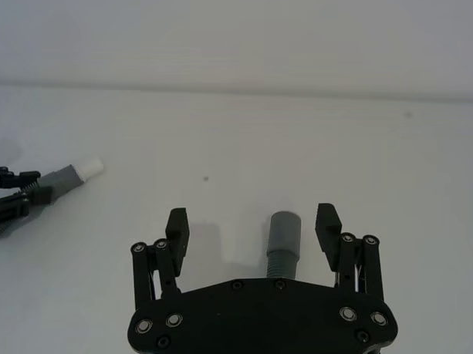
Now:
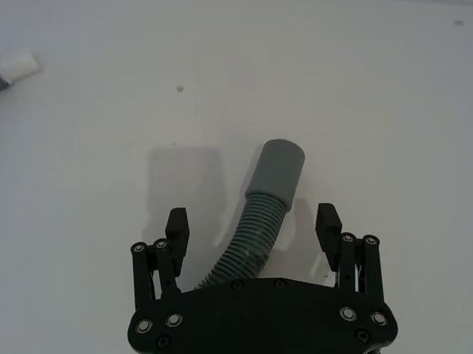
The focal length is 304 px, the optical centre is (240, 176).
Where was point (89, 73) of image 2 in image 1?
[140, 172]
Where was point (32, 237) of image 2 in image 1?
[105, 297]
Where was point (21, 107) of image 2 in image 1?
[93, 199]
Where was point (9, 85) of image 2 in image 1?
[84, 183]
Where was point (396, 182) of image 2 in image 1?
hidden
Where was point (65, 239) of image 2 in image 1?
[129, 298]
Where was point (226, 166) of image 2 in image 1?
[244, 239]
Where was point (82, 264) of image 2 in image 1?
hidden
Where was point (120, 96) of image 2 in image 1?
[164, 188]
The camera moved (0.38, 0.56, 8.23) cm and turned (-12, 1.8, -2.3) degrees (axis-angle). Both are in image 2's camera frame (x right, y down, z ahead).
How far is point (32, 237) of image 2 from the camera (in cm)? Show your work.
Match in image 1: (105, 297)
Lens distortion: small
With the camera's turn undone = (105, 297) rotated by (12, -1.8, 2.3) degrees = (98, 224)
Disparity in x = 98 - 32 = 66 px
Pixels from centre = 98 - 240 = -142 px
Depth = (focal length * move right - pixels from centre * move ahead) / disparity = (304 * 0.38 - (-142) * 8.23) / 66 = (115.52 - (-1168.66)) / 66 = 1284.18 / 66 = 19.5 cm
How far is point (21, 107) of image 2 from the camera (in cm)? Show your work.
Match in image 1: (93, 199)
Lens distortion: small
With the camera's turn undone = (93, 199) rotated by (12, -1.8, 2.3) degrees = (80, 129)
Disparity in x = 80 - 21 = 59 px
Pixels from centre = 80 - 240 = -160 px
Depth = (focal length * move right - pixels from centre * move ahead) / disparity = (304 * 0.38 - (-160) * 8.23) / 59 = (115.52 - (-1316.8)) / 59 = 1432.32 / 59 = 24.3 cm
